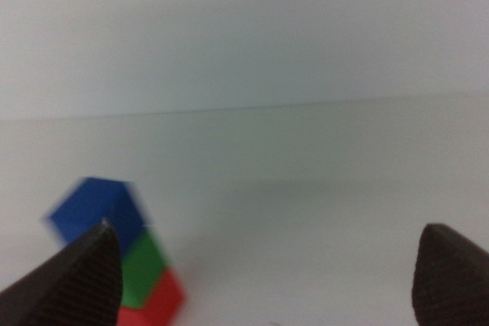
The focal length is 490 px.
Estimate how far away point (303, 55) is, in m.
0.63
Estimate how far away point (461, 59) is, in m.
0.58
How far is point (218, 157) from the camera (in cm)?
61.0
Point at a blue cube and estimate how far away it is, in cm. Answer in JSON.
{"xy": [99, 201], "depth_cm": 36.8}
